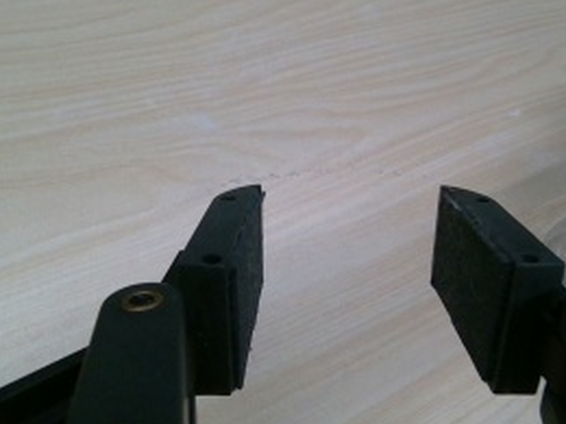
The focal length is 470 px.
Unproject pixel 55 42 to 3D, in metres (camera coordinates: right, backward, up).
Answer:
(-0.126, -0.276, 0.094)

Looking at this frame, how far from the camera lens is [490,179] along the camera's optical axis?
27.3cm

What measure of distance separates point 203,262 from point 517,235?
58 mm

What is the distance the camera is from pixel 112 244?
21.2 cm

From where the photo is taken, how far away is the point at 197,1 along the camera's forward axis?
1.046 feet

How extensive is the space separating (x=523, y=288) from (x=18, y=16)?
0.306 metres

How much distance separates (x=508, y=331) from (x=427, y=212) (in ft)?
0.582

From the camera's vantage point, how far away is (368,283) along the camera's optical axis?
221 millimetres

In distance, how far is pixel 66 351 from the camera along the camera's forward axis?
0.605ft

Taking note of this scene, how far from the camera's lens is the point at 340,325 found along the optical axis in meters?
0.207

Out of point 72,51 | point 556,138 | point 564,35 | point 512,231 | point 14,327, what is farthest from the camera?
point 564,35

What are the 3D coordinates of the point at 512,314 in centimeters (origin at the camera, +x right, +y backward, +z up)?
(4.0, -7.8, -1.8)

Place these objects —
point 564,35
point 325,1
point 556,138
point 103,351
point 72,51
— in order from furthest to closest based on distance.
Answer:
point 564,35
point 325,1
point 556,138
point 72,51
point 103,351

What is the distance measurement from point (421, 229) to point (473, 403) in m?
0.089

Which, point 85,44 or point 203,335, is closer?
point 203,335

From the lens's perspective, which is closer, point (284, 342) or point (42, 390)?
point (42, 390)

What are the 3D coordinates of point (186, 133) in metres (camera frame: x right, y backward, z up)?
(-0.050, -0.254, 0.041)

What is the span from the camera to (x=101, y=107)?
25.5cm

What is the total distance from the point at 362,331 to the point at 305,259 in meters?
0.042

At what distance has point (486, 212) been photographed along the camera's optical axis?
9.5cm

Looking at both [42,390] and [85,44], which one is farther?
[85,44]

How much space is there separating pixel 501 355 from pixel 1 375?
0.568 ft

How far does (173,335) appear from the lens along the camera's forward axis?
0.069m
